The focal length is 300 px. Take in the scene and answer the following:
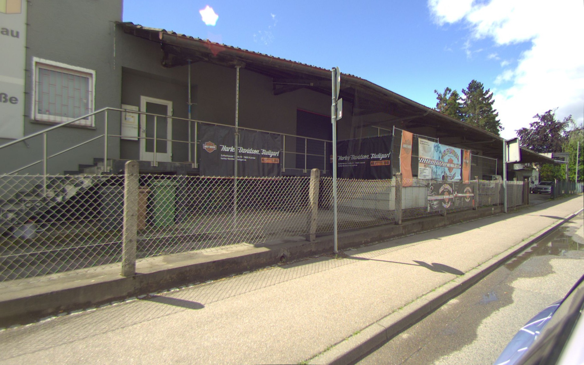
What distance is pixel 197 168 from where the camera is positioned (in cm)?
777

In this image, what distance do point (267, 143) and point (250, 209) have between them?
2.65m

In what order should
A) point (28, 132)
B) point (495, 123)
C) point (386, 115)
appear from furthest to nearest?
point (495, 123)
point (386, 115)
point (28, 132)

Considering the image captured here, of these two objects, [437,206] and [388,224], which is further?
[437,206]

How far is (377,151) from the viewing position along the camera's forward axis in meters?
9.74

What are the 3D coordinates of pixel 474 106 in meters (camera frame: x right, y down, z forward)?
(38.26, -14.28, 62.13)

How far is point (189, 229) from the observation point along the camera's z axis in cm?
676

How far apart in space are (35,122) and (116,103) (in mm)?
1780

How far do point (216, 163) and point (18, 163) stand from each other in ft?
14.1

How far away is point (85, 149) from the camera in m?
7.53

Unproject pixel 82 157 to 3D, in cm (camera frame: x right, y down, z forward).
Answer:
(-510, -51, 748)

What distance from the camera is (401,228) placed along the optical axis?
7.51 metres

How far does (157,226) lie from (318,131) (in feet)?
28.2

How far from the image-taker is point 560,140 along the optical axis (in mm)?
60108

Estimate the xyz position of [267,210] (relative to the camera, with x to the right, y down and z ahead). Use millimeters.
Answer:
(-686, 1041, 10201)

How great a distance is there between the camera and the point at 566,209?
16271mm

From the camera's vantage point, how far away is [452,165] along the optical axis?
40.8 feet

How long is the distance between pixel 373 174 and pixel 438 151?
11.5ft

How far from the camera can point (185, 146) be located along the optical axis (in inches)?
385

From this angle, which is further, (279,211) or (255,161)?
(279,211)

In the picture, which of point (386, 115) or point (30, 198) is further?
point (386, 115)

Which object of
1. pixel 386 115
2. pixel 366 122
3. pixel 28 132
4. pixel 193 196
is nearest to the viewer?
pixel 28 132

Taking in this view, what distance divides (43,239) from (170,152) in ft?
14.6
